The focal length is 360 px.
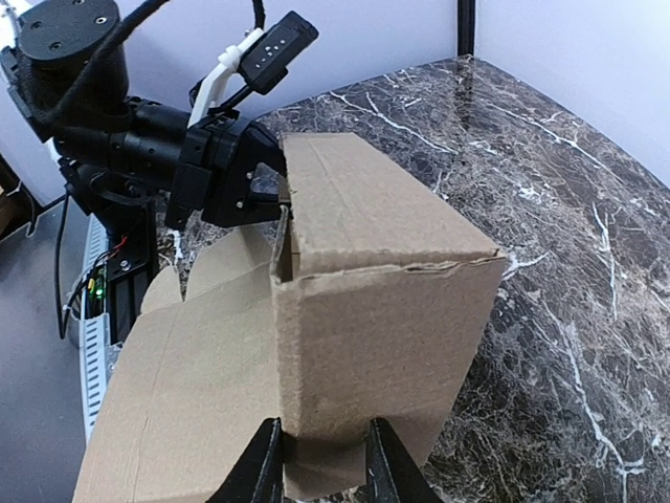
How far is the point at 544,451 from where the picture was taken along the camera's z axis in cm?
22.7

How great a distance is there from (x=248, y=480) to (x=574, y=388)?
0.31 meters

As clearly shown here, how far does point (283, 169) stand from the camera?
0.718ft

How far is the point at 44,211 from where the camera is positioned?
1.878 ft

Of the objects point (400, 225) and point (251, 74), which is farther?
point (251, 74)

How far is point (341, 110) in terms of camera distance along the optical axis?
1.898ft

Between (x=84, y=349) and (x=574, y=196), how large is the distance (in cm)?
64.3

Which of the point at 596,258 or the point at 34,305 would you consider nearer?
the point at 596,258

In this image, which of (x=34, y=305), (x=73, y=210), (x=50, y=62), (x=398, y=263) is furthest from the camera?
(x=73, y=210)

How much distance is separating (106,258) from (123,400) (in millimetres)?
321

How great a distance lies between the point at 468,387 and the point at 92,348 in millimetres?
408

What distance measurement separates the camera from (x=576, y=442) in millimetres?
223

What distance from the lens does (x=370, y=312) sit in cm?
7.3

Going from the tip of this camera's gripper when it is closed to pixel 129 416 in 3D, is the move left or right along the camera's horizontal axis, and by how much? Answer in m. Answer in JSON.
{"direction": "left", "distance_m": 0.111}

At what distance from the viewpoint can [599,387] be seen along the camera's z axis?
0.24 meters

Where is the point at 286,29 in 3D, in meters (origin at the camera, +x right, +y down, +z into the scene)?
(-0.022, -0.129, 0.180)

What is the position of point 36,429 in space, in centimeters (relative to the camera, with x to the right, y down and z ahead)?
(-34.6, 21.1, 29.5)

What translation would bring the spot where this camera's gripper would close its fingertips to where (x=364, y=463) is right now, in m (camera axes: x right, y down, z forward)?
(0.012, 0.013, 0.004)

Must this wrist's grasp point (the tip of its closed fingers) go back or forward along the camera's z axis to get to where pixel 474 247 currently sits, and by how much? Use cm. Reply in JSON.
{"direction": "back", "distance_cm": 1.7}

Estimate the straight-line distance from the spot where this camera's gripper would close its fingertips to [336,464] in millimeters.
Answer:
12

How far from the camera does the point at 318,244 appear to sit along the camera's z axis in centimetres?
7.1

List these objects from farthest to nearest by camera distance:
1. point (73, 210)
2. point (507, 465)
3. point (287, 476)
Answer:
point (73, 210) → point (507, 465) → point (287, 476)

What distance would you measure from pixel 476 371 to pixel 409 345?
247 millimetres

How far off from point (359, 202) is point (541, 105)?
0.61 m

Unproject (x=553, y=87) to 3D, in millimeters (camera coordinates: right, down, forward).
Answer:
(436, -315, 540)

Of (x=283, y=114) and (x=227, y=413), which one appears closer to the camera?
(x=227, y=413)

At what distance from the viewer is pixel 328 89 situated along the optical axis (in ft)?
2.21
